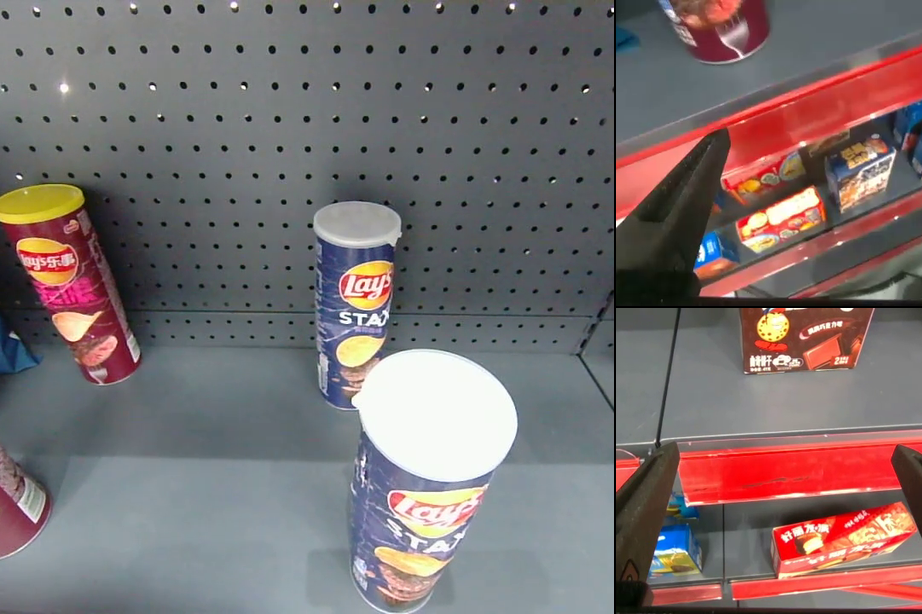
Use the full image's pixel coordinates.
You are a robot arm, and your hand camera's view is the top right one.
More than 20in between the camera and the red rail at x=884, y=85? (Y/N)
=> N.
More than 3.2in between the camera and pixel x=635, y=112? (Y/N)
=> Y.
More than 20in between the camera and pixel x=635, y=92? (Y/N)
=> N.
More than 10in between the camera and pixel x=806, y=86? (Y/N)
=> N.
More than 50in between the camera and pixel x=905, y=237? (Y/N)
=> N.
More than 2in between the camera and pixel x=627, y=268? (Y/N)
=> Y.
